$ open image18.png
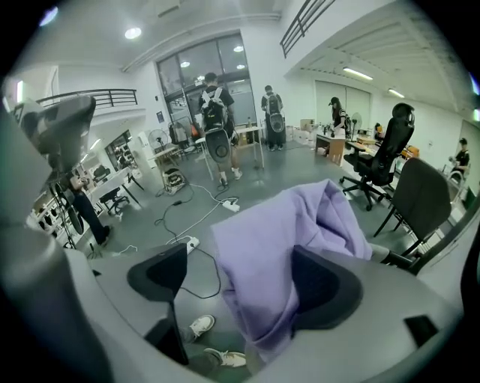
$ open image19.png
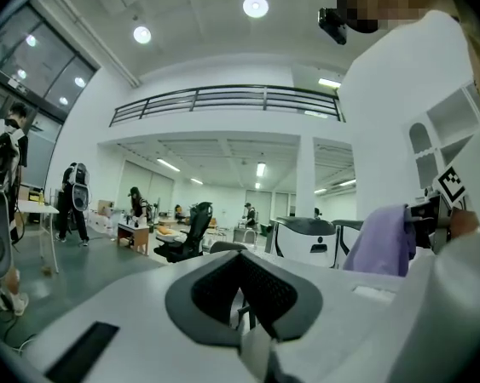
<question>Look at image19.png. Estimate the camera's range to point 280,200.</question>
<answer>680 cm, roughly.</answer>
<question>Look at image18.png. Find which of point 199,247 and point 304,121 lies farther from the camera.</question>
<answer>It would be point 304,121.</answer>
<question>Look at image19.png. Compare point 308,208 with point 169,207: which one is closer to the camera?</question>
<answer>Point 308,208 sits closer.</answer>
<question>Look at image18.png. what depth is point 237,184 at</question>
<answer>About 202 cm.</answer>
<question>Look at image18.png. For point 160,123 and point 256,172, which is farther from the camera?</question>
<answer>Point 160,123 is farther.</answer>
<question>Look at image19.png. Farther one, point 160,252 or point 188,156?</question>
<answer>Point 188,156 is deeper.</answer>
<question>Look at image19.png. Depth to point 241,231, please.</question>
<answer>The depth is 477 cm.</answer>
